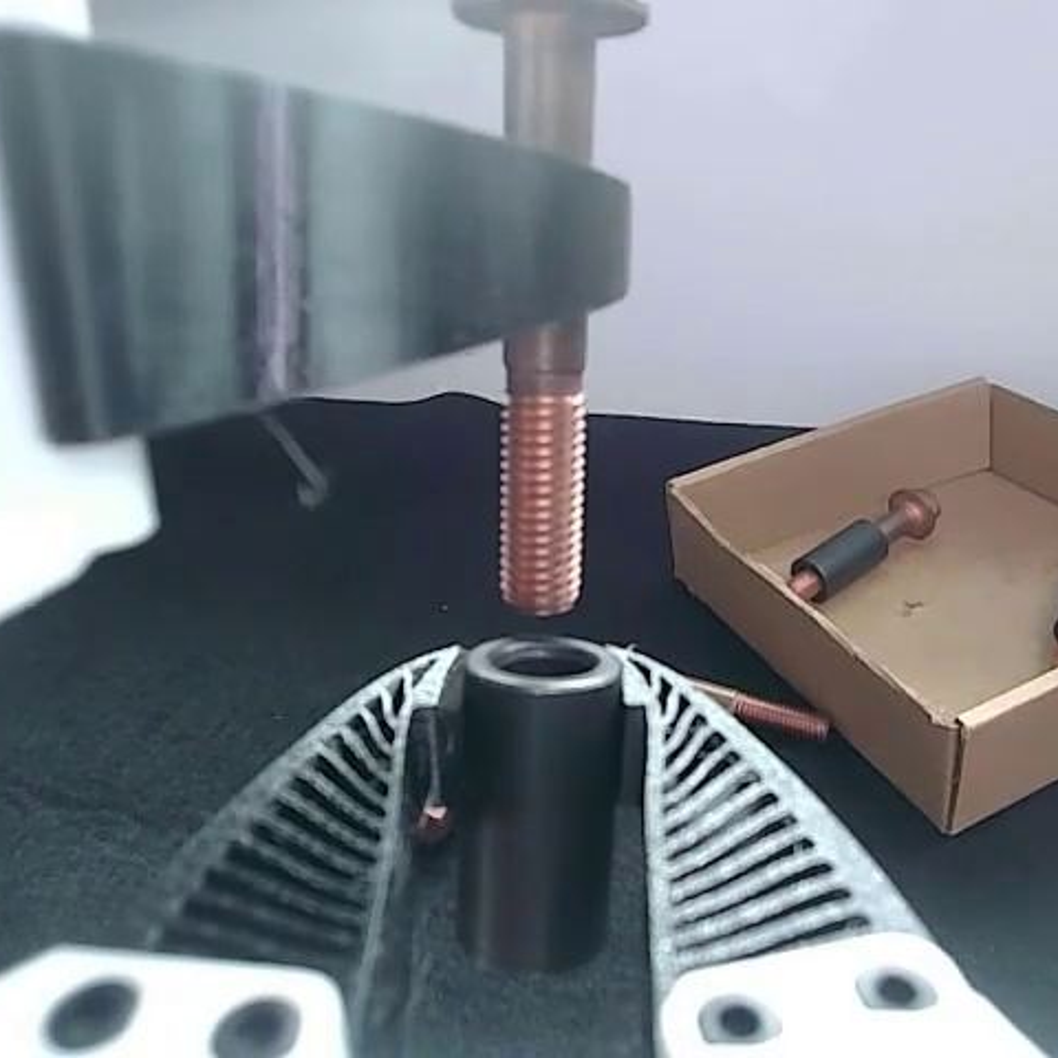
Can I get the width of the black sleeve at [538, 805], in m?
about 0.02m

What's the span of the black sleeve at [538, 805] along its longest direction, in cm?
about 4cm

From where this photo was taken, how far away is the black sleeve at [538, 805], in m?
about 0.12m

